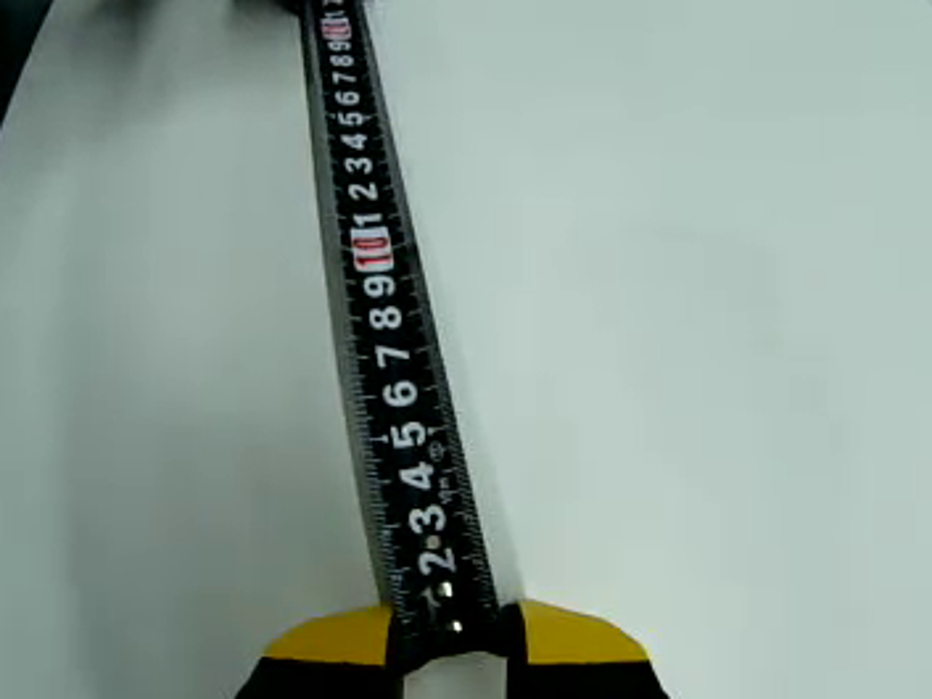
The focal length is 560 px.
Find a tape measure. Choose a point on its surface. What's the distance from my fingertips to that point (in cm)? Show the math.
Where the fingertips would meet: pixel (474, 584), depth ≈ 12.5 cm
Tape measure: pixel (407, 449), depth ≈ 11.7 cm
Ahead = object depth - fingertip depth = 11.7 - 12.5 = -0.8 cm
Right of the fingertips ≈ -1.5 cm
Down from the fingertips ≈ -3.6 cm
Distance = √(ahead² + right² + down²) = √((-0.8)² + (-1.5)² + (-3.6)²) = 4.0 cm
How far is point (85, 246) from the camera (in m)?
0.161
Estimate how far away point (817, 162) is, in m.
0.170
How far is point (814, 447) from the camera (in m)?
0.136
